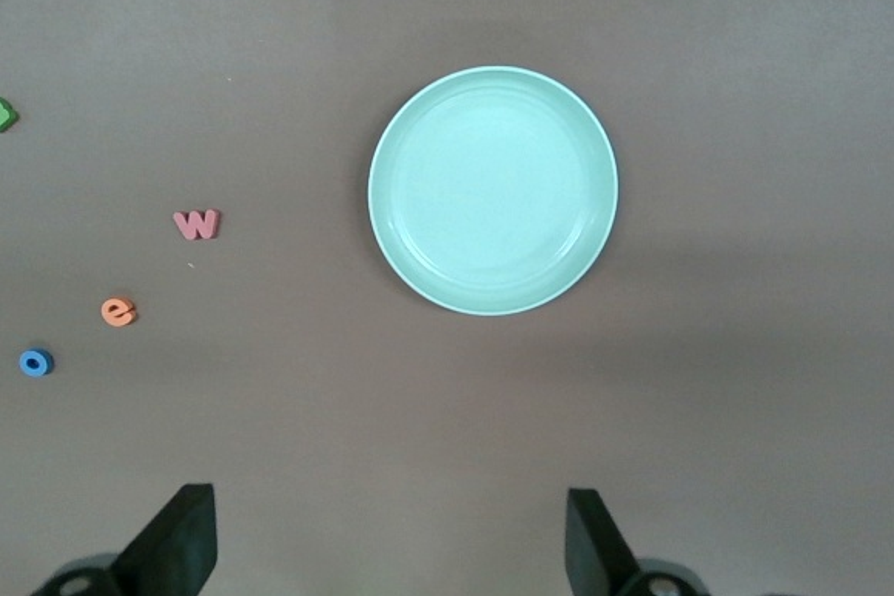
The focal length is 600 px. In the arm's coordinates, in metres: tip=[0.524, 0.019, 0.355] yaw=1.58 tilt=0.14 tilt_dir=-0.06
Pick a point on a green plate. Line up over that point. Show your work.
Green plate: pixel (492, 190)
Going straight down, the gripper lands at: (421, 251)
Error right in the image ≈ 0.058 m
Error up in the image ≈ 0.050 m
Image right, in the arm's axes = (cos(yaw), sin(yaw)) = (cos(1.58), sin(1.58)) = (-0.009, 1.000)
Image up, in the arm's axes = (-sin(yaw), cos(yaw)) = (-1.000, -0.009)
Move = error right × image right + error up × image up = 0.058 × (-0.009, 1.000) + 0.050 × (-1.000, -0.009) = (-0.051, 0.058) m
Goal = tip + move = (0.524, 0.019) + (-0.051, 0.058) = (0.473, 0.077) m
Length of the move = √((-0.051)² + 0.058²) = 0.077 m
Lined up to begin with (within 0.02 m)? 0.077 ≥ 0.02, so no
